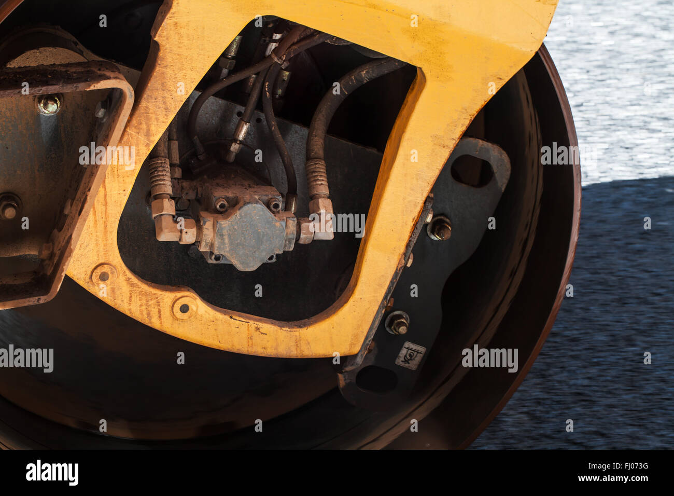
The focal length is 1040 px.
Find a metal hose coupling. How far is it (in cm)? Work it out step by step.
Location: (319, 199)
Edge pixels: (314, 159), (324, 239)
Apparent size = sqrt((324 - 314)^2 + (239 - 159)^2) = 81 px
Real size: about 13.9 cm
Depth = focal length * real size / apparent size = 1040 * 13.9 / 81 = 178.5 cm
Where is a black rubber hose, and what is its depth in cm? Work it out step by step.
Location: (329, 112)
Edge pixels: (309, 193), (377, 58)
Apparent size = sqrt((377 - 309)^2 + (193 - 58)^2) = 151 px
Real size: about 26.2 cm
Depth = focal length * real size / apparent size = 1040 * 26.2 / 151 = 180.5 cm
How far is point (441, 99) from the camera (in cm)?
170.2
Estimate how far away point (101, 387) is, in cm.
207.9
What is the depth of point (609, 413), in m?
2.397
